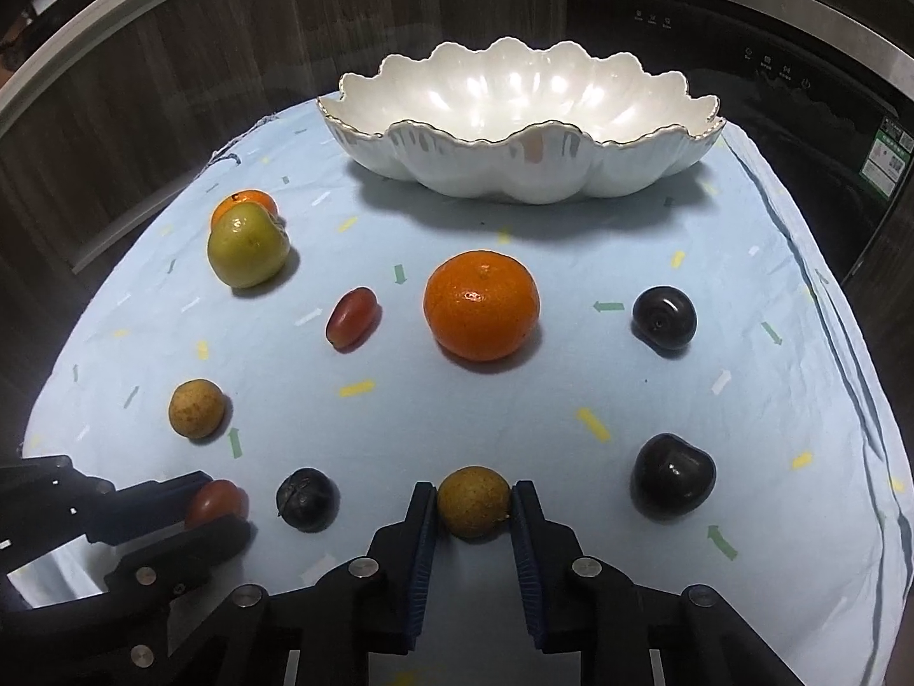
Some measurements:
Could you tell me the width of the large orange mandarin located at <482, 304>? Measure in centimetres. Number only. 4.3
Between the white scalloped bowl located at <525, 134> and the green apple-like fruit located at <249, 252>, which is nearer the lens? white scalloped bowl
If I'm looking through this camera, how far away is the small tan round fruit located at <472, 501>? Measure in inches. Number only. 4.3
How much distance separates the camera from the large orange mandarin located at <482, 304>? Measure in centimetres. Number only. 13.6
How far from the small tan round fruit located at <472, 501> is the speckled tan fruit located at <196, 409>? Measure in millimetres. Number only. 120
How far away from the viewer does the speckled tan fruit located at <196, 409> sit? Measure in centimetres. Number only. 13.5
